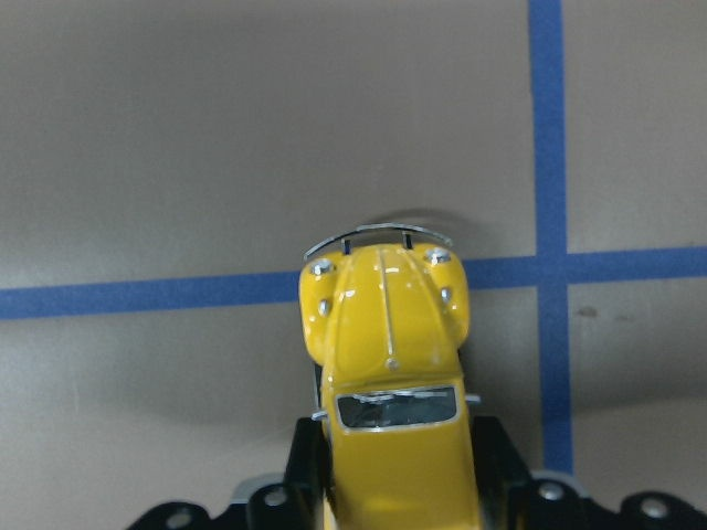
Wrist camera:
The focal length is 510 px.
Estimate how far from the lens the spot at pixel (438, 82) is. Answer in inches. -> 6in
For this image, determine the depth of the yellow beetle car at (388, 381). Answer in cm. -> 13cm
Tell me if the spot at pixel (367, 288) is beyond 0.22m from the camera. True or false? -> false
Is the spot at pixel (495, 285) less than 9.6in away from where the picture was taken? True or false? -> true
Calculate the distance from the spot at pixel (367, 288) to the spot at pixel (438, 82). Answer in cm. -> 7cm
